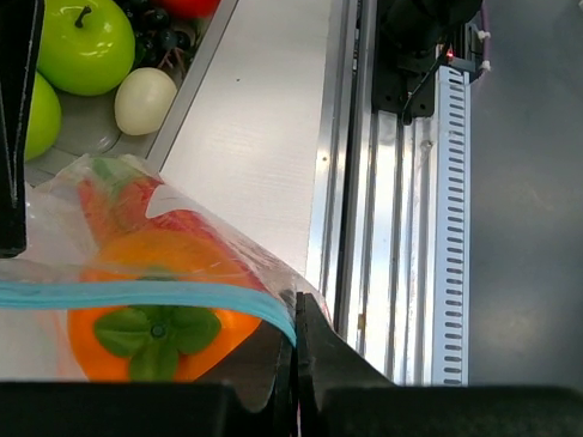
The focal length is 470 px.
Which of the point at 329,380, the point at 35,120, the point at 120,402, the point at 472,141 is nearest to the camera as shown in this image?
the point at 120,402

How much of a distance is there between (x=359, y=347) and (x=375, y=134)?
0.221m

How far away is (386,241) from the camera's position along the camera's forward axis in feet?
1.513

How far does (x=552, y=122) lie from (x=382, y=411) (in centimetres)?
61.9

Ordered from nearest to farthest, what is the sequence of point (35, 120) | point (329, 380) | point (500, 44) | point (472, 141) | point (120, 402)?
1. point (120, 402)
2. point (329, 380)
3. point (35, 120)
4. point (472, 141)
5. point (500, 44)

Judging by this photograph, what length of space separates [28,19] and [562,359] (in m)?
0.536

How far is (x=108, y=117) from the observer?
16.85 inches

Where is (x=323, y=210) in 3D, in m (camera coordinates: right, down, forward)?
(0.032, -0.008, 0.458)

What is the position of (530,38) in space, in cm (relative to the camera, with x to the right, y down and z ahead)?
(29.9, -22.4, 58.2)

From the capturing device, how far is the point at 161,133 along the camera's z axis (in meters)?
0.348

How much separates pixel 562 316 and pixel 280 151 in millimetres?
349

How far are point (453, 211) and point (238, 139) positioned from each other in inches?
9.17

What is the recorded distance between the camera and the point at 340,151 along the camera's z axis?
0.481 m

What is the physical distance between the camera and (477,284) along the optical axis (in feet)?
1.553

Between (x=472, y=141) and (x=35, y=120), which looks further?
(x=472, y=141)

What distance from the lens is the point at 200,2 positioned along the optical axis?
42.5cm

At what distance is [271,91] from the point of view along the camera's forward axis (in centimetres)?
47.7

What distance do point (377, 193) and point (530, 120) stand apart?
22.8 cm

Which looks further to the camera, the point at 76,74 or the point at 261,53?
the point at 261,53

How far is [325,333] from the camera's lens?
0.108 m

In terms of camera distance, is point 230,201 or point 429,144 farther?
point 429,144

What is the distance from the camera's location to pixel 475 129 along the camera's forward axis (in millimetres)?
523

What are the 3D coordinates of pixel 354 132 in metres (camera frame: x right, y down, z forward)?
(0.066, -0.089, 0.490)
